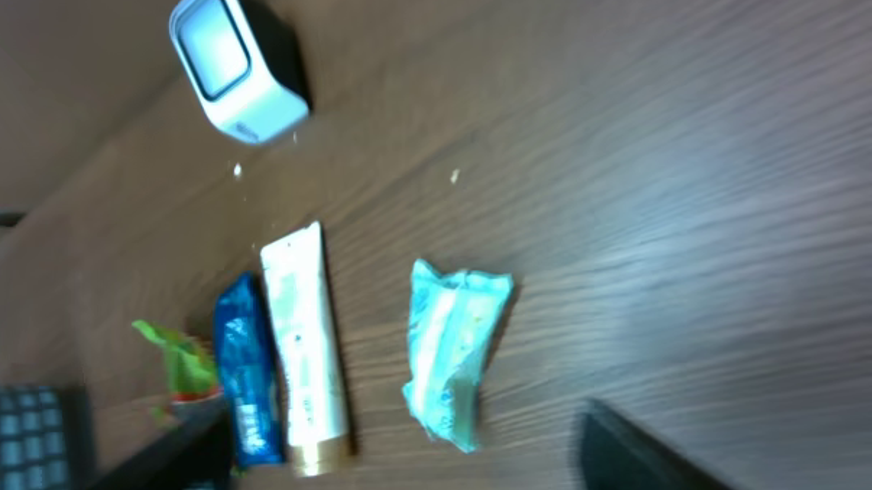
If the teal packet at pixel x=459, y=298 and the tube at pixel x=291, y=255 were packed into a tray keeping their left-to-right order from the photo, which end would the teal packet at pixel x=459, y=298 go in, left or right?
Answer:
Right.
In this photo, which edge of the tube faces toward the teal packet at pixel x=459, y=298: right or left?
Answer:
Right.
